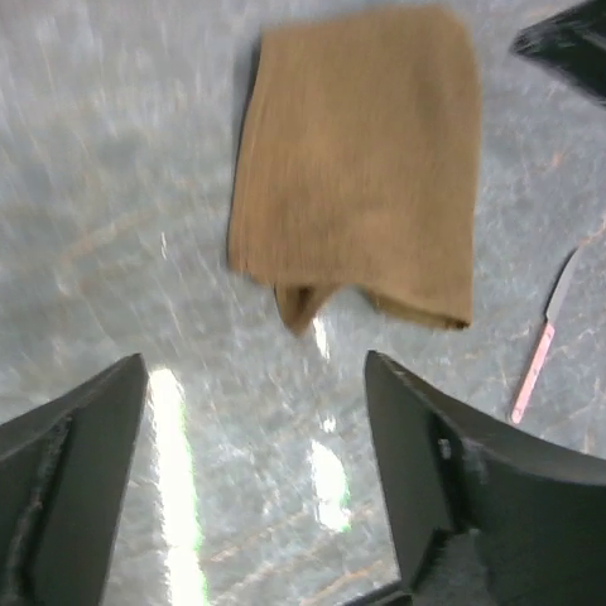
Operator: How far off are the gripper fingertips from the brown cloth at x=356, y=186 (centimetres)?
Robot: Estimated at 29cm.
